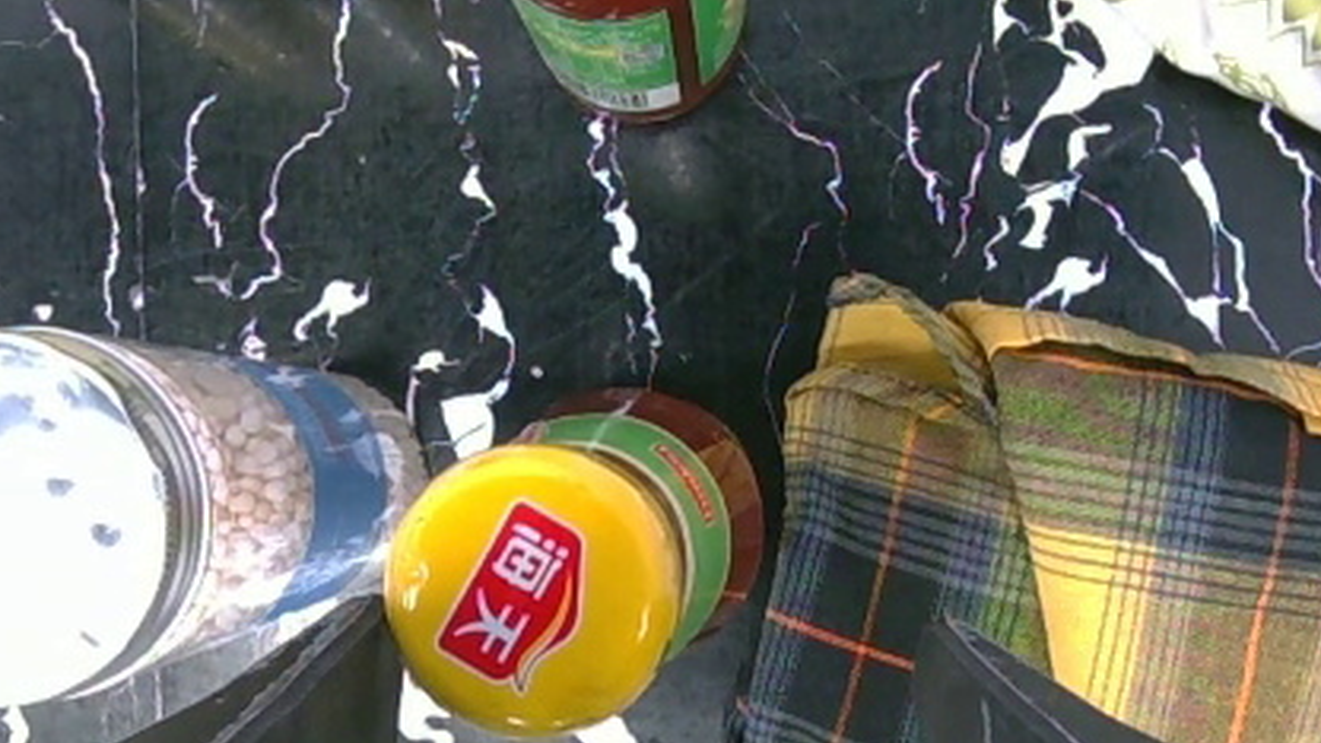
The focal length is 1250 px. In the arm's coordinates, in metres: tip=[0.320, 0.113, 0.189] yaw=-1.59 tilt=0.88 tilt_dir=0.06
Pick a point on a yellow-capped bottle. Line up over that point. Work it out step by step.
Yellow-capped bottle: pixel (538, 614)
Going straight down, the gripper lands at: (645, 651)
Error right in the picture ≈ -0.010 m
Error up in the picture ≈ 0.006 m
Picture right, in the arm's axes = (cos(yaw), sin(yaw)) = (cos(-1.59), sin(-1.59)) = (-0.019, -1.000)
Picture up, in the arm's axes = (-sin(yaw), cos(yaw)) = (1.000, -0.019)
Move = error right × picture right + error up × picture up = -0.010 × (-0.019, -1.000) + 0.006 × (1.000, -0.019) = (0.006, 0.010) m
Goal = tip + move = (0.320, 0.113) + (0.006, 0.010) = (0.326, 0.123) m
Distance to move = √(0.006² + 0.010²) = 0.012 m
Already lined up (within 0.02 m)? 0.012 < 0.02, so yes
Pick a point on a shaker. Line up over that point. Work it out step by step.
Shaker: pixel (49, 509)
Going straight down, the gripper lands at: (645, 651)
Error right in the picture ≈ -0.090 m
Error up in the picture ≈ 0.017 m
Picture right, in the arm's axes = (cos(yaw), sin(yaw)) = (cos(-1.59), sin(-1.59)) = (-0.019, -1.000)
Picture up, in the arm's axes = (-sin(yaw), cos(yaw)) = (1.000, -0.019)
Move = error right × picture right + error up × picture up = -0.090 × (-0.019, -1.000) + 0.017 × (1.000, -0.019) = (0.019, 0.090) m
Goal = tip + move = (0.320, 0.113) + (0.019, 0.090) = (0.339, 0.203) m
Distance to move = √(0.019² + 0.090²) = 0.092 m
Already lined up (within 0.02 m)? 0.092 ≥ 0.02, so no
